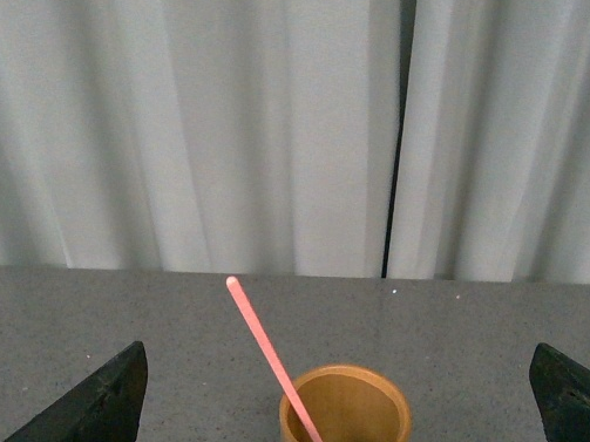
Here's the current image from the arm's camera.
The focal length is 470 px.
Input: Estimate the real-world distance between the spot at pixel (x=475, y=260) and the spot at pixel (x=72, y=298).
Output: Roughly 53.7 centimeters in a straight line.
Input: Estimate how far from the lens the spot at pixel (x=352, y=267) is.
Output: Its depth is about 62.7 centimeters.
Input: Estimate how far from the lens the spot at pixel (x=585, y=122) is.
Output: The spot at pixel (x=585, y=122) sits about 56.0 centimeters away.
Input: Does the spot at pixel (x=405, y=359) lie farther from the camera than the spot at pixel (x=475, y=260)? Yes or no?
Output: No.
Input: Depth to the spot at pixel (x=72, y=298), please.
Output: 59.6 centimeters or so.
